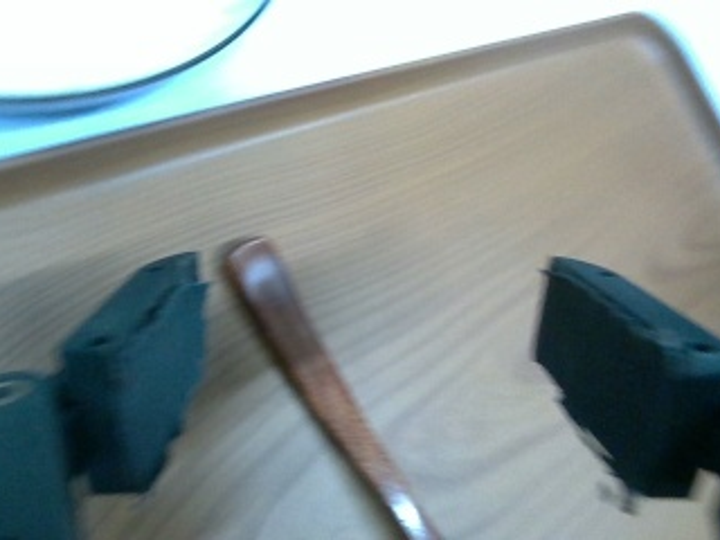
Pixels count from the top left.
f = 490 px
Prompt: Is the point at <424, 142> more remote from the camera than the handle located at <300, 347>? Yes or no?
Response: yes

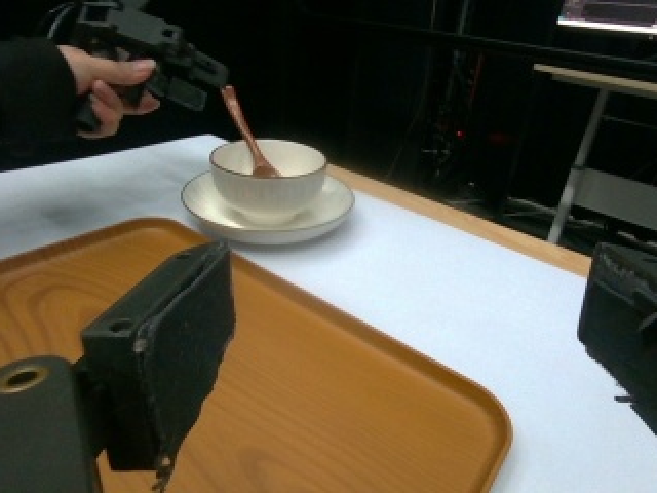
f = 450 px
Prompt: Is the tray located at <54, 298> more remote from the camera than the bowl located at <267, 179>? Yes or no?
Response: no

